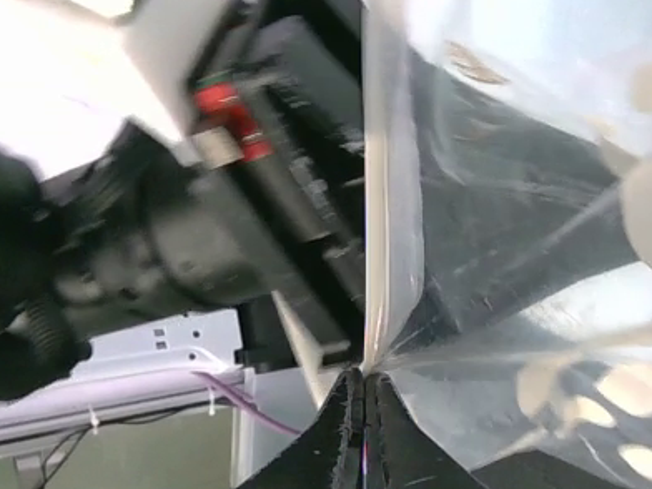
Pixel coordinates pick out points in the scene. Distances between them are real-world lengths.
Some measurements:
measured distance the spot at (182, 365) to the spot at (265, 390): 39.6 centimetres
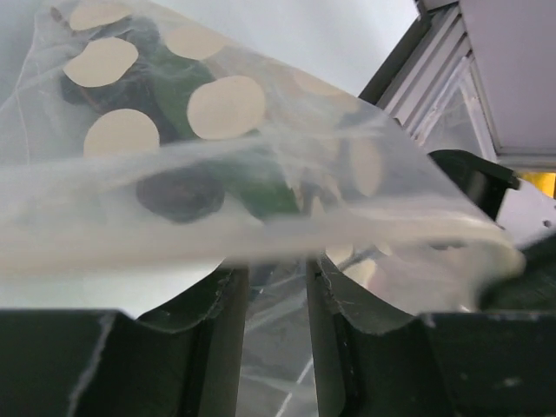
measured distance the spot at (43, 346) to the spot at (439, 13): 60.2 centimetres
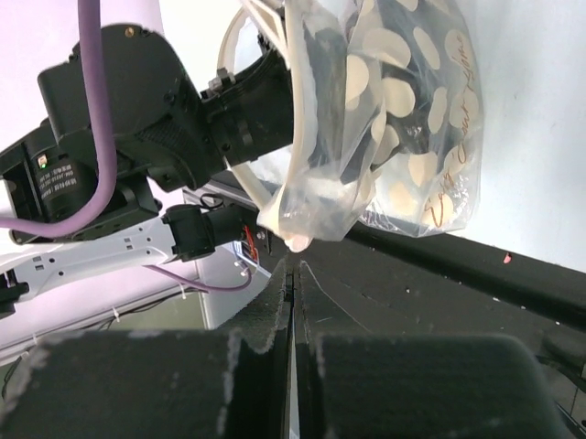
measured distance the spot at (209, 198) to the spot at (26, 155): 49.2 centimetres
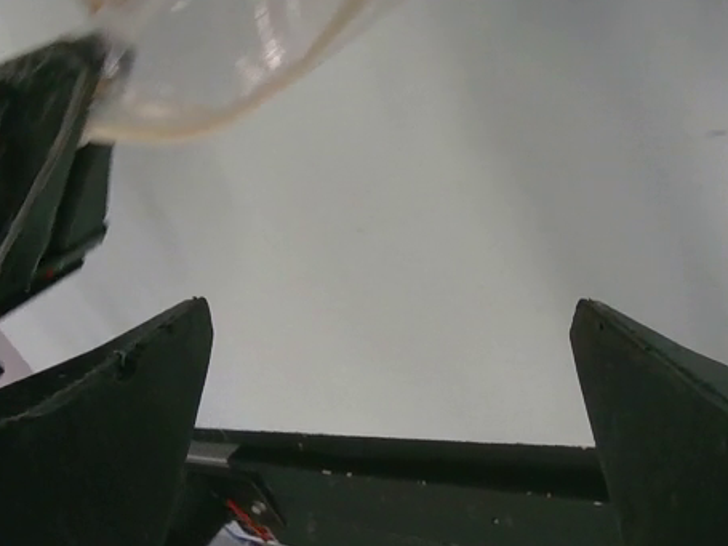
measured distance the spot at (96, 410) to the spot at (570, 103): 22.1 centimetres
